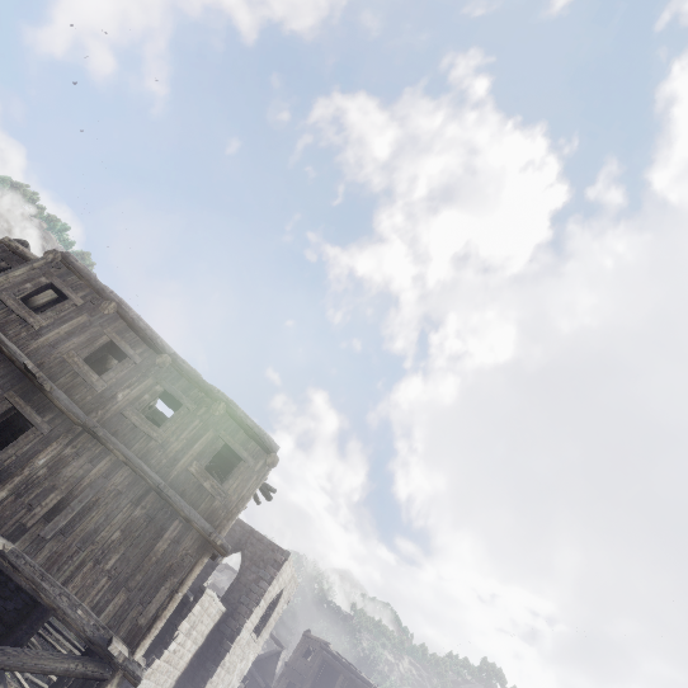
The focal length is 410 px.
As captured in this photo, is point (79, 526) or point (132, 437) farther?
point (132, 437)

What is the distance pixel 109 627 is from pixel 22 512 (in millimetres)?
3210

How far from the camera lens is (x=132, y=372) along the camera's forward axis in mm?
11545

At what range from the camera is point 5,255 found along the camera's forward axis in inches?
515

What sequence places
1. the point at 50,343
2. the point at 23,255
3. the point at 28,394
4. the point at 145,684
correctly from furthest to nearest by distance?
the point at 145,684, the point at 23,255, the point at 50,343, the point at 28,394

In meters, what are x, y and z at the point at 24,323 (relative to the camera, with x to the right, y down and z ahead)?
(-8.56, -0.58, 10.64)

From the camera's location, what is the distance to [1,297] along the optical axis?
10.5 m

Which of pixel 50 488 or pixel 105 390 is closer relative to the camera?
pixel 50 488

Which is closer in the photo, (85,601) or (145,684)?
(85,601)

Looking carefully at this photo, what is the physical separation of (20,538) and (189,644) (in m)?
17.5

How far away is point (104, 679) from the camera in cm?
886

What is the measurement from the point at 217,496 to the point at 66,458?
3.82 m

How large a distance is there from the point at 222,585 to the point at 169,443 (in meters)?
53.2

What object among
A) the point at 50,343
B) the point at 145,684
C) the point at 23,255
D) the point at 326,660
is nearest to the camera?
the point at 50,343

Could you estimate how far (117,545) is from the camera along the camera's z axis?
9818mm

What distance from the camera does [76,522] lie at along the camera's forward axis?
9576 millimetres

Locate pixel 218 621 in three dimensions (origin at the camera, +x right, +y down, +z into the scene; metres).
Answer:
(-7.38, 16.01, 24.40)

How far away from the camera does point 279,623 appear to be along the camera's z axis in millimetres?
74143

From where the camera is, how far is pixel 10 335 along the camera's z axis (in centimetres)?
1036

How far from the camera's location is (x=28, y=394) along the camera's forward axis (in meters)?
10.1

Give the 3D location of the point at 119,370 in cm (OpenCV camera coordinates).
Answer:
(-636, 71, 1136)

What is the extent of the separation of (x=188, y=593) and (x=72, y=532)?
48.2ft

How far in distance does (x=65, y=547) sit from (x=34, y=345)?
16.6ft
